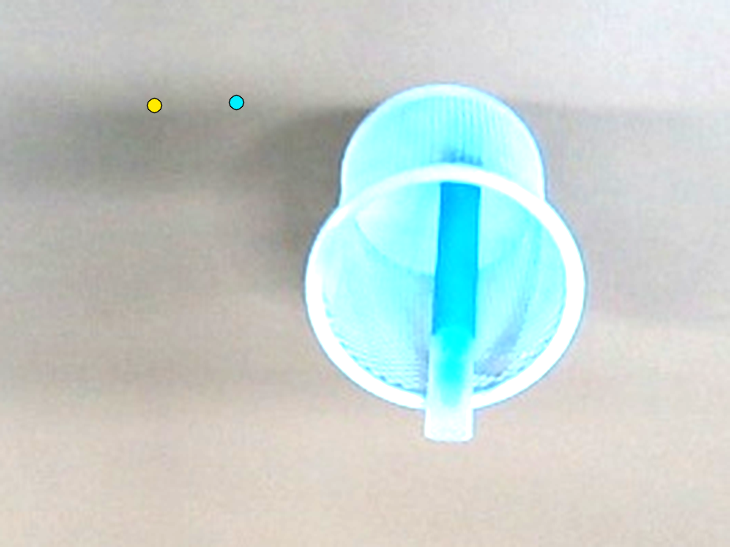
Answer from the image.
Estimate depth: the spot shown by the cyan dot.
42 cm.
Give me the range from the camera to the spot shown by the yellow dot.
43 cm.
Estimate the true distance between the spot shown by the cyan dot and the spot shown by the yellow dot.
3 cm.
